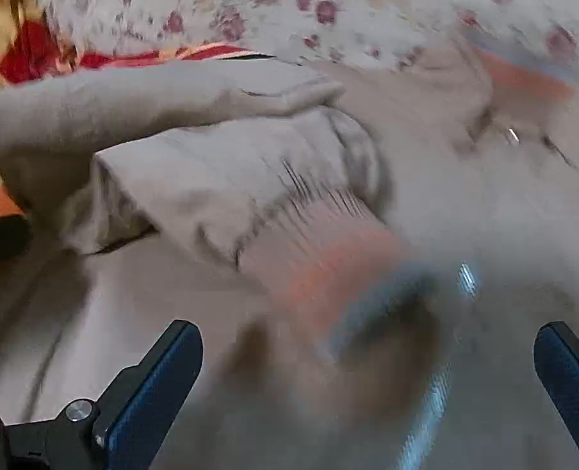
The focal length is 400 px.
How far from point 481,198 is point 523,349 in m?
0.086

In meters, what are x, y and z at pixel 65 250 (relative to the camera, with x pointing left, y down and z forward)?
(0.116, 0.009, 0.180)

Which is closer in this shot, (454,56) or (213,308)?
(213,308)

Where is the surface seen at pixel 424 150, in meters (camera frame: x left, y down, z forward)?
(-0.076, -0.048, 0.212)

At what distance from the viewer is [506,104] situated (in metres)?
0.236

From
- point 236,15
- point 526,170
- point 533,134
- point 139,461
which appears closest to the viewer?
point 139,461

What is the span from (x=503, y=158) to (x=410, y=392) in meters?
0.157

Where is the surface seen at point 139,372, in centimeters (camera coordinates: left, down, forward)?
(3.8, 3.4, 8.9)

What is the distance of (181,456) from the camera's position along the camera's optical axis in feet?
0.356

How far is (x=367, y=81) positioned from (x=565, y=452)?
0.827 feet

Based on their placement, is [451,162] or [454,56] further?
[454,56]

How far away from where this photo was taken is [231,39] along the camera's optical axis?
338 millimetres

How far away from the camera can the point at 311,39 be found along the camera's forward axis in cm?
30.7

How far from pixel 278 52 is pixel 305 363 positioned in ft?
0.926

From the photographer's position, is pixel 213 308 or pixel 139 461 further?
pixel 213 308

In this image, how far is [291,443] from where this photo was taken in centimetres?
11.1

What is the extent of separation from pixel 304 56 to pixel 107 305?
0.260 m

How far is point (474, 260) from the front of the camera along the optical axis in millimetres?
155

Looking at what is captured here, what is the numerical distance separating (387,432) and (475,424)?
0.097 feet

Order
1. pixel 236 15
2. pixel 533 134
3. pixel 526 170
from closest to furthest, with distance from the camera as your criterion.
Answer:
pixel 526 170 < pixel 533 134 < pixel 236 15

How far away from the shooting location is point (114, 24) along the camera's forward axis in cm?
39.5

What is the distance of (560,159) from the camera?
188 millimetres

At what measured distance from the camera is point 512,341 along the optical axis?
0.127 meters
